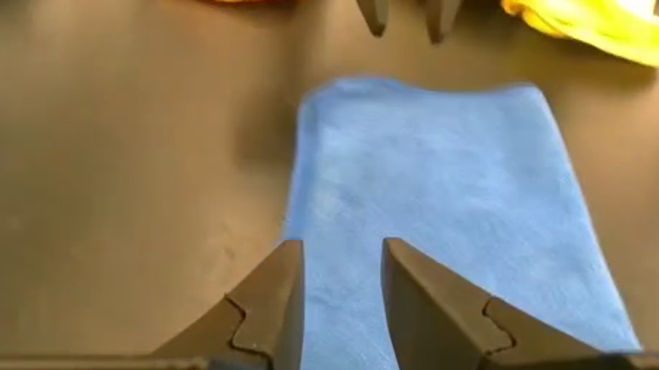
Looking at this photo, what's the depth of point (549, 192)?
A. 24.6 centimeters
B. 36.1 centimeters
A.
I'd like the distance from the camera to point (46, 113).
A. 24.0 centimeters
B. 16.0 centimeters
A.
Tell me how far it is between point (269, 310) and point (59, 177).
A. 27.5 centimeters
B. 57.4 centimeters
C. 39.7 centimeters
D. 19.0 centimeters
D.
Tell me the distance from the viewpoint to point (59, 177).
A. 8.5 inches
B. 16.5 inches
A.
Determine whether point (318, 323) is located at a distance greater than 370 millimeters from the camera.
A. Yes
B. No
B.
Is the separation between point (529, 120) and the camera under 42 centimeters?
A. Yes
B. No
A.
